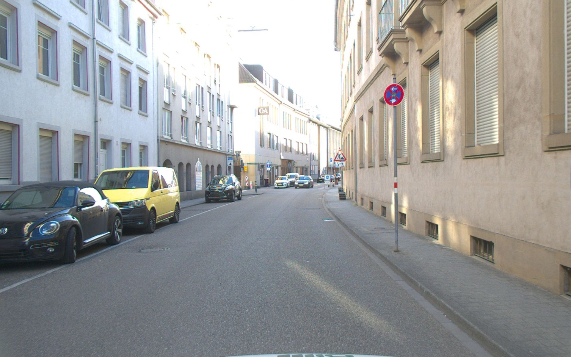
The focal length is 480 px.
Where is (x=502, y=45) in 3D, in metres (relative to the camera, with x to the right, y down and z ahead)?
(3.23, -1.89, 7.30)

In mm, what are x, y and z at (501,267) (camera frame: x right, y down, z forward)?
(3264, 1345, 7417)

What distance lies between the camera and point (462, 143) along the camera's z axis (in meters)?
9.04

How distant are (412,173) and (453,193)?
319 centimetres

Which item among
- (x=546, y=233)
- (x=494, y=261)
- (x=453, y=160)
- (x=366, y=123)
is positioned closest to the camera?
(x=546, y=233)

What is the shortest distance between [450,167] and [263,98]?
55.5m

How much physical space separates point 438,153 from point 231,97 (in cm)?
3648

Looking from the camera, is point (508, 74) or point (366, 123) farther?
point (366, 123)

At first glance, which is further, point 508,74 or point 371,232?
point 371,232

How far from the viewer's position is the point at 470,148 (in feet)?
28.3

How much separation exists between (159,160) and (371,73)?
41.7ft

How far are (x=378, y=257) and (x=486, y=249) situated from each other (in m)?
2.07

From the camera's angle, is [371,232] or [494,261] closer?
[494,261]

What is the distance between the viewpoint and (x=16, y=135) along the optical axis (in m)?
13.4

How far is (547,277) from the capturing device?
6.15m

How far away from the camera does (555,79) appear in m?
5.92

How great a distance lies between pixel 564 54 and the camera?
5.85 m

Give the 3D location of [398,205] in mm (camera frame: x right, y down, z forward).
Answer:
(3176, 839, 14119)

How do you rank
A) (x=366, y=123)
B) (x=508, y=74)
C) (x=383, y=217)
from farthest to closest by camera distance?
(x=366, y=123)
(x=383, y=217)
(x=508, y=74)

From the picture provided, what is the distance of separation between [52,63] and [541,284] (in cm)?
1516

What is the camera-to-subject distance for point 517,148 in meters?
6.92

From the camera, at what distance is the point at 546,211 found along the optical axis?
243 inches

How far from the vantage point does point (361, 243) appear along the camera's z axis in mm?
11511
